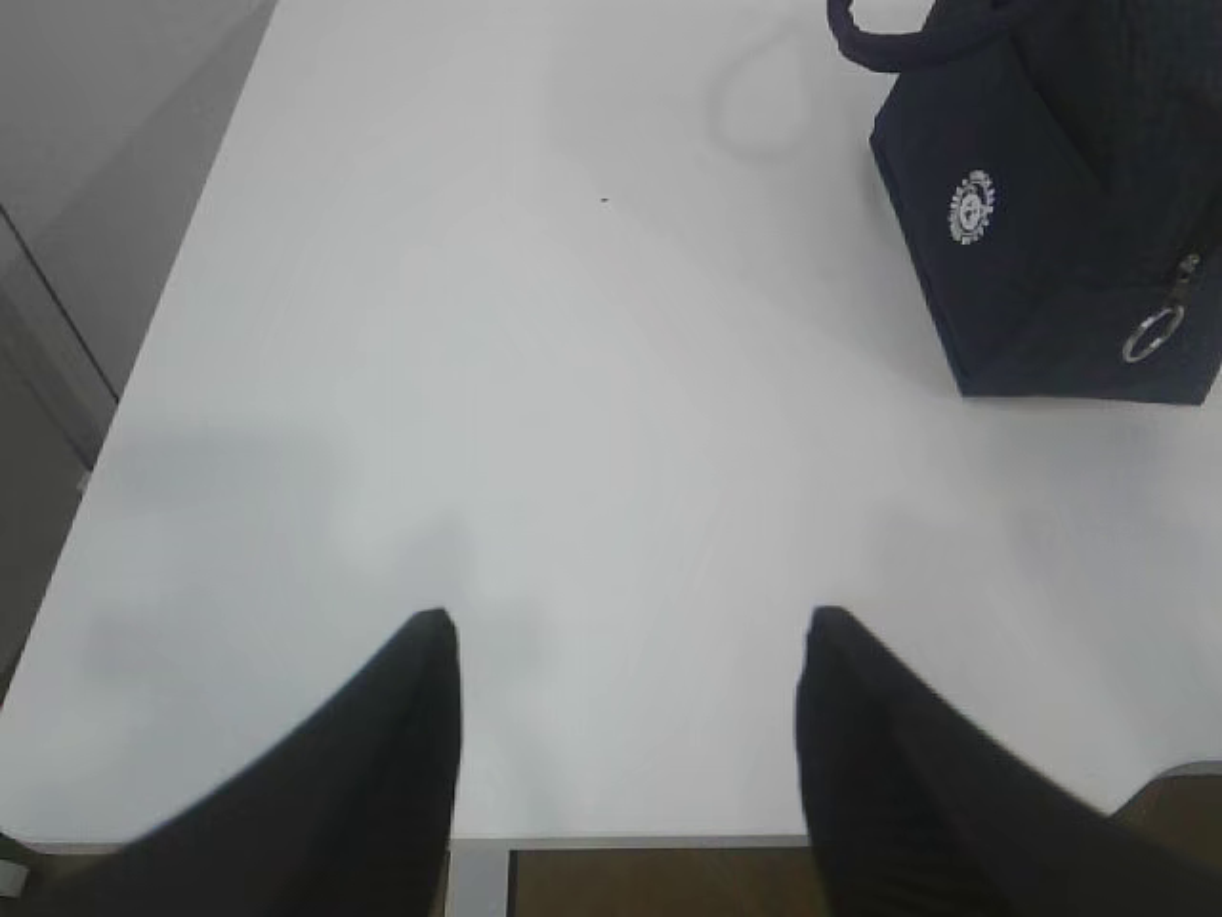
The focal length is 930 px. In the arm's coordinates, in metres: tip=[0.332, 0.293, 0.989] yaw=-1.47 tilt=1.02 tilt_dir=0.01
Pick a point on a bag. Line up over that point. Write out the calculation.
Bag: pixel (1051, 213)
Spot straight below the gripper: below the image
Error right in the image ≈ 0.173 m
Error up in the image ≈ 0.234 m
Image right, in the arm's axes = (cos(yaw), sin(yaw)) = (cos(-1.47), sin(-1.47)) = (0.101, -0.995)
Image up, in the arm's axes = (-sin(yaw), cos(yaw)) = (0.995, 0.101)
Move = error right × image right + error up × image up = 0.173 × (0.101, -0.995) + 0.234 × (0.995, 0.101) = (0.250, -0.149) m
Goal = tip + move = (0.332, 0.293) + (0.250, -0.149) = (0.582, 0.144) m
Distance to move = √(0.250² + (-0.149)²) = 0.291 m
Lined up before moving (within 0.02 m)? 0.291 ≥ 0.02, so no
